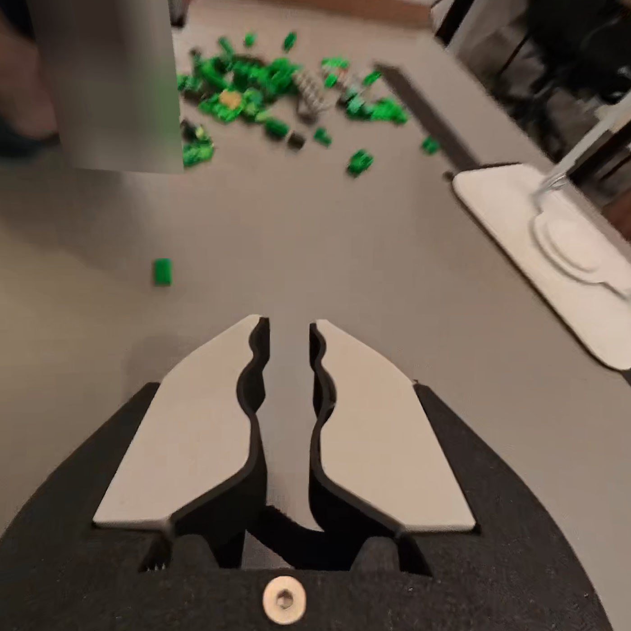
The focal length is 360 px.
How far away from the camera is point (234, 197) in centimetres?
25.5

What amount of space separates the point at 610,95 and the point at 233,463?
264.3 centimetres

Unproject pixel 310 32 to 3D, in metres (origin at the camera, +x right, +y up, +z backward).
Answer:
(-0.010, 0.311, -0.442)

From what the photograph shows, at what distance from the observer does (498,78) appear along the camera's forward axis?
278.3cm

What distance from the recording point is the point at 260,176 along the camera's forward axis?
0.277m

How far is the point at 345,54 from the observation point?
0.445 metres

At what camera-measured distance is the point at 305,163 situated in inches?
12.12

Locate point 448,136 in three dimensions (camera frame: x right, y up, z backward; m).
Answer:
(0.141, 0.190, -0.431)

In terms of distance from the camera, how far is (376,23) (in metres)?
0.533

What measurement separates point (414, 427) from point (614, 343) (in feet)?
1.096

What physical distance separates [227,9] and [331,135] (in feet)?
0.625

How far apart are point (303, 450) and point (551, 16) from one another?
6.552 feet

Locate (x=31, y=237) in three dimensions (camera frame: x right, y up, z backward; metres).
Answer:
(-0.149, 0.039, -0.182)

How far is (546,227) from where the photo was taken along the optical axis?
14.88 inches

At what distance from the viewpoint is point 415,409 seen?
0.286 ft

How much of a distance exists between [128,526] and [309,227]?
233mm

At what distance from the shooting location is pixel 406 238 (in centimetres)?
30.3
